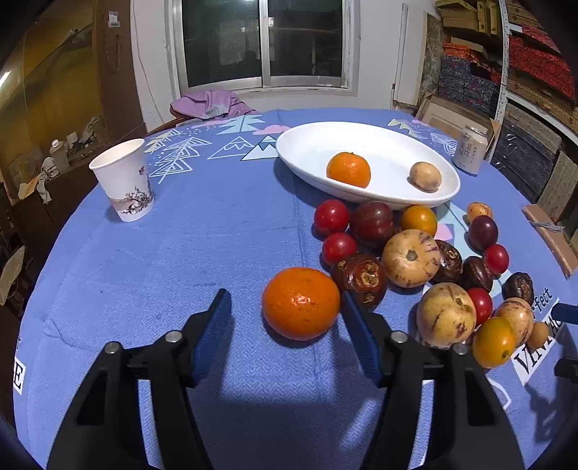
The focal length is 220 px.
Please report the distance between the lens and the small tan fruit seen at 425,175.
Answer:
Around 227 millimeters.
please estimate depth for the white oval dish seen at 311,159
Answer:
Around 294 millimeters.
Which one's nearer, the paper cup seen at 125,179 or the loose orange seen at 301,303?
Answer:
The loose orange.
What's nearer the camera in this picture, the blue cloth seen at 202,235 or the purple cloth seen at 210,102?
Answer:
The blue cloth.
Please determine how far apart pixel 118,276 and the loose orange seen at 301,303 are.
Answer:
Around 170 millimeters.
Measured from the camera, is pixel 317,90 farther than pixel 137,152?
Answer:
Yes.
whether pixel 118,276 is farther from the viewer than pixel 319,421
Answer:
Yes.
